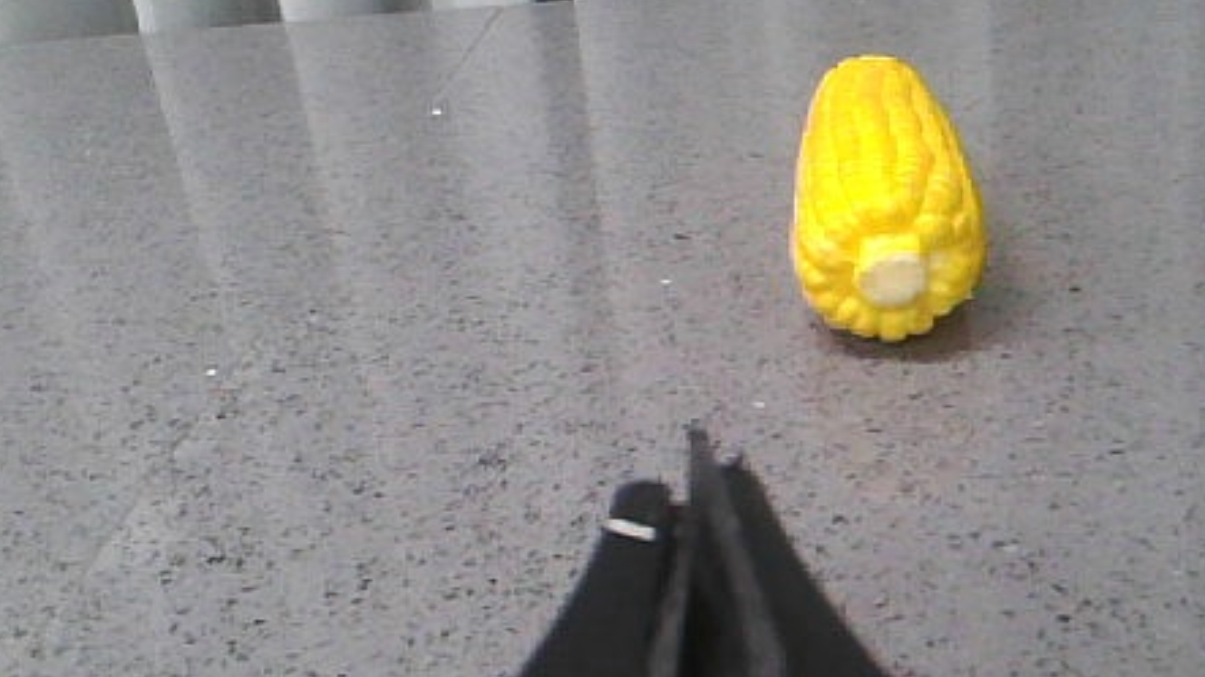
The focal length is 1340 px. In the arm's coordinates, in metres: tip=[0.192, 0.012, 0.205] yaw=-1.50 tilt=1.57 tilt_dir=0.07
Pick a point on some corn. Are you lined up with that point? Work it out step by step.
Corn: at (888, 199)
Where the gripper would land if it went straight down: below the image
Gap right in the image ≈ 0.045 m
Gap up in the image ≈ 0.218 m
Image right, in the arm's axes = (cos(yaw), sin(yaw)) = (cos(-1.50), sin(-1.50)) = (0.071, -0.997)
Image up, in the arm's axes = (-sin(yaw), cos(yaw)) = (0.997, 0.071)
Move = gap right × image right + gap up × image up = 0.045 × (0.071, -0.997) + 0.218 × (0.997, 0.071) = (0.221, -0.029) m
Goal = tip + move = (0.192, 0.012) + (0.221, -0.029) = (0.413, -0.017) m
Length of the move = √(0.221² + (-0.029)²) = 0.223 m
Lined up (within 0.02 m)? 0.223 ≥ 0.02, so no
